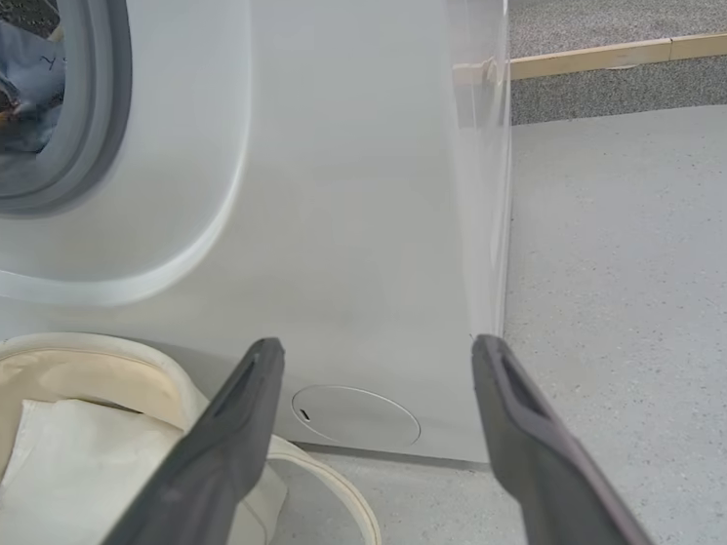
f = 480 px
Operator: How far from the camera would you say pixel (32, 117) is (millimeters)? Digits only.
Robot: 359
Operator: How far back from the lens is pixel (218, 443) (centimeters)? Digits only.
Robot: 7.6
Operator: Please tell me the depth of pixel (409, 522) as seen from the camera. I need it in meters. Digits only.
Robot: 0.408
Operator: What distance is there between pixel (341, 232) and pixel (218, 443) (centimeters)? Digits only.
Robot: 17.5
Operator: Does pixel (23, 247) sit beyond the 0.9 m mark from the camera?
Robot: Nope
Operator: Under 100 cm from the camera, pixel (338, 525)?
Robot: Yep
